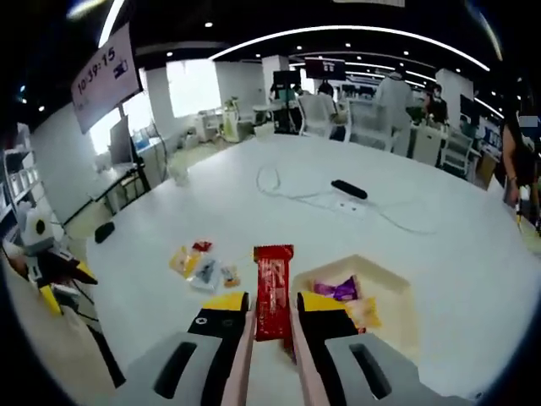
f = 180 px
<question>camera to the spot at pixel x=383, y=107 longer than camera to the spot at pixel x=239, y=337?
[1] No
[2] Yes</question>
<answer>[2] Yes</answer>
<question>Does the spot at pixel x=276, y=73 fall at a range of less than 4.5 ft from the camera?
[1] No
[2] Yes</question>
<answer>[1] No</answer>
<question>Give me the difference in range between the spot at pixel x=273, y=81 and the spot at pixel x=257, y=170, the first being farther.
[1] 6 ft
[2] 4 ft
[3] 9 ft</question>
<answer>[3] 9 ft</answer>
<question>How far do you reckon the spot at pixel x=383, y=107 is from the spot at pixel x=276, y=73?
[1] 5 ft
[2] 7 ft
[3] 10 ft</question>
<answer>[3] 10 ft</answer>
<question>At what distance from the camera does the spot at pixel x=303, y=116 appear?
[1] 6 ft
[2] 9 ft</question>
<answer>[1] 6 ft</answer>
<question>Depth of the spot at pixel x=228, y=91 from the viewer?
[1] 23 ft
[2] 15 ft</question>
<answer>[2] 15 ft</answer>
